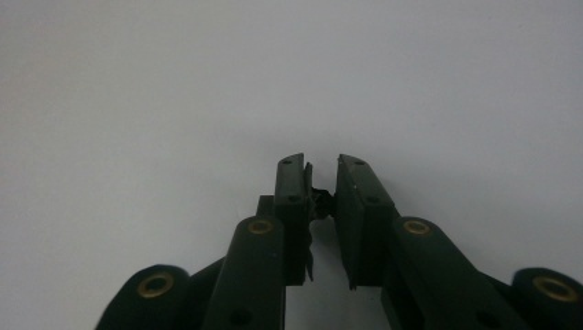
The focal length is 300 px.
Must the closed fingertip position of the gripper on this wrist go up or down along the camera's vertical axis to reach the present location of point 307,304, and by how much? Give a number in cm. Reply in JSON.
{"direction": "down", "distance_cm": 4.3}

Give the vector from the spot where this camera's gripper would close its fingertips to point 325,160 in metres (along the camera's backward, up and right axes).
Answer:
(-0.020, 0.009, 0.006)

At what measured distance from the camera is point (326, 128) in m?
0.14

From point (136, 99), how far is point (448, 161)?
158 millimetres

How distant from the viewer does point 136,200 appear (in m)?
0.13

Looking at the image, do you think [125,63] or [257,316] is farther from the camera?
[125,63]

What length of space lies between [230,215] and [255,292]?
7.8 centimetres

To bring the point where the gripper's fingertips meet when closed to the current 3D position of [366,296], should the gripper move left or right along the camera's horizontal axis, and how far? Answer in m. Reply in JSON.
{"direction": "right", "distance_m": 0.018}

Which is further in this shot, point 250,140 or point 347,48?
point 347,48

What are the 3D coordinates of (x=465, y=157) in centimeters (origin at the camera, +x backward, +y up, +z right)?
(-12.6, 0.3, 7.4)

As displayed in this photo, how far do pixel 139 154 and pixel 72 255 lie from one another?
50 mm

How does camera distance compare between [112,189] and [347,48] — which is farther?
[347,48]

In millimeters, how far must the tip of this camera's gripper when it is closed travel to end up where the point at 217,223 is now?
44

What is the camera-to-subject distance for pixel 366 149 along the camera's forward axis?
0.13 meters

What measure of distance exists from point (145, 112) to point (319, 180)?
4.03 inches

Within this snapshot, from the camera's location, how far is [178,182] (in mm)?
134

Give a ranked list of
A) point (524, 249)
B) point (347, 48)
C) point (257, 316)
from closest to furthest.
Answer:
point (257, 316) → point (524, 249) → point (347, 48)

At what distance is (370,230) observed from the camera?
71mm

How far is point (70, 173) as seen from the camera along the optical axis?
0.14 m

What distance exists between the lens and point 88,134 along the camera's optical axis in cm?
15.2

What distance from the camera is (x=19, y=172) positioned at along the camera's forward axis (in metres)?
0.14

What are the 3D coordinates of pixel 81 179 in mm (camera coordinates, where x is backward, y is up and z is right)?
(-139, -7, -98)

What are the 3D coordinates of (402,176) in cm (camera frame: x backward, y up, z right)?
(-12.5, -0.5, 4.6)

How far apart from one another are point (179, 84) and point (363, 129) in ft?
0.33

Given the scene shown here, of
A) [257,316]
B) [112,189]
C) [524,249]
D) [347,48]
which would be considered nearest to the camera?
[257,316]

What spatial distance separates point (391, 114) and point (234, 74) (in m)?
0.09

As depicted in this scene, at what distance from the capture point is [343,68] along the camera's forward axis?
15.8cm
